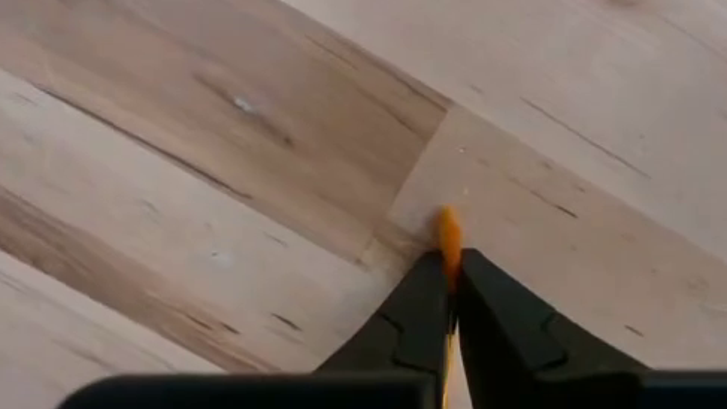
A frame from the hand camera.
The surface at 456,330 is how far from the camera? Tell me briefly. Answer: 9.5 cm from the camera.
distance from camera to the surface at 699,294? Tell me briefly. Answer: I'd estimate 9.3 cm.
What's the distance to the surface at 278,226 from the camera position? Tell me briefly. Answer: The camera is 10.6 cm from the surface at 278,226.
How long would a straight line from the surface at 699,294 to the surface at 376,112 be? Tell me briefly. Answer: The distance is about 7.5 cm.
How far is the surface at 256,150 from the surface at 278,226? Tell me briefly. Answer: Around 1.7 cm, point to point.
